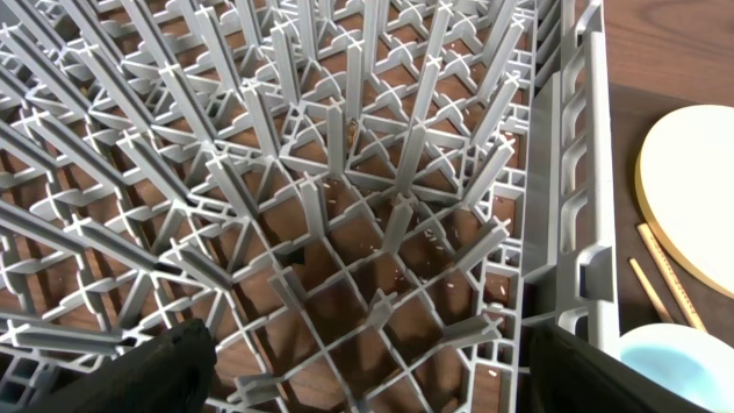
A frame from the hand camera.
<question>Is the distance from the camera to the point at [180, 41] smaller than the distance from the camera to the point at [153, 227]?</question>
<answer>No</answer>
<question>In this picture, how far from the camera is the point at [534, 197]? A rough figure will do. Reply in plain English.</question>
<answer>I'd estimate 11 inches.</answer>
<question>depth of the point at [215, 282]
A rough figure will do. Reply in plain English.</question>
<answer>Approximately 9 inches.</answer>
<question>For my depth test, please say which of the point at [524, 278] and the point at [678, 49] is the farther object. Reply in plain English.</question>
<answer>The farther one is the point at [678, 49].</answer>
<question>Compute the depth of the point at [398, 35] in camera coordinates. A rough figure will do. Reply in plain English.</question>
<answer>15 inches or so.</answer>
